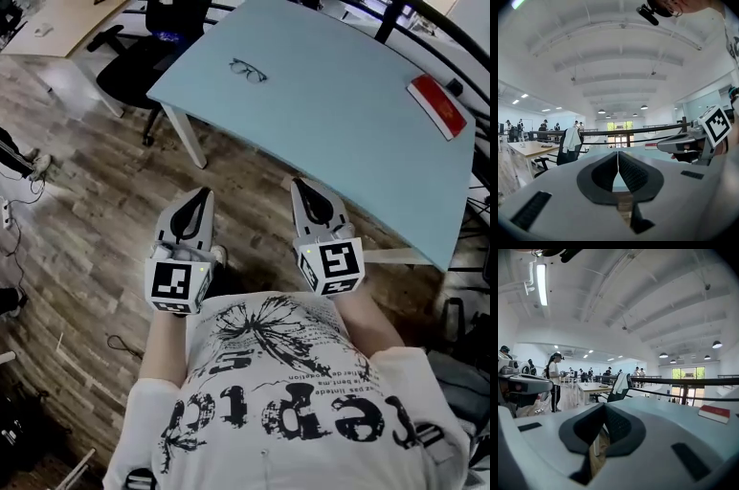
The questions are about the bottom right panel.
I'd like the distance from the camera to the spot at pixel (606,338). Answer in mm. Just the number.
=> 3501
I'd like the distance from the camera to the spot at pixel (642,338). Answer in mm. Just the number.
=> 4986
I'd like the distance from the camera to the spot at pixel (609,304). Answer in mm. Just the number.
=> 2190
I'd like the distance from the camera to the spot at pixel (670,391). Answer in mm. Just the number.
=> 5298
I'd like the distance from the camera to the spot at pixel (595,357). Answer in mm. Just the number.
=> 5401
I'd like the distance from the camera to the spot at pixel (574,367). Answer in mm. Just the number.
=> 4888
